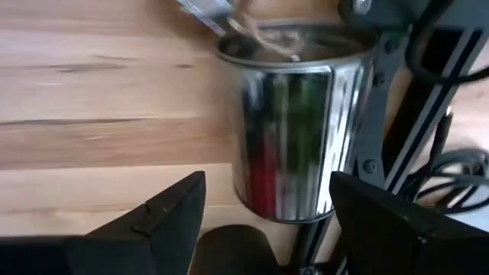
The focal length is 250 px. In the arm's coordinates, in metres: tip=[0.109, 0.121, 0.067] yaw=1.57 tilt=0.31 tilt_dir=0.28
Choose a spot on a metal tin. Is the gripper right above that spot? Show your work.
Metal tin: pixel (299, 98)
Going straight down, the gripper lands at: (264, 140)
Error right in the image ≈ 0.015 m
Error up in the image ≈ 0.026 m
Image right, in the arm's axes = (cos(yaw), sin(yaw)) = (cos(1.57), sin(1.57)) = (0.001, 1.000)
Image up, in the arm's axes = (-sin(yaw), cos(yaw)) = (-1.000, 0.001)
Move = error right · image right + error up · image up = 0.015 · (0.001, 1.000) + 0.026 · (-1.000, 0.001) = (-0.026, 0.015) m
Target = tip + move = (0.109, 0.121) + (-0.026, 0.015) = (0.083, 0.136) m
Distance to move = √((-0.026)² + 0.015²) = 0.030 m
Lined up (within 0.02 m)? 0.030 ≥ 0.02, so no
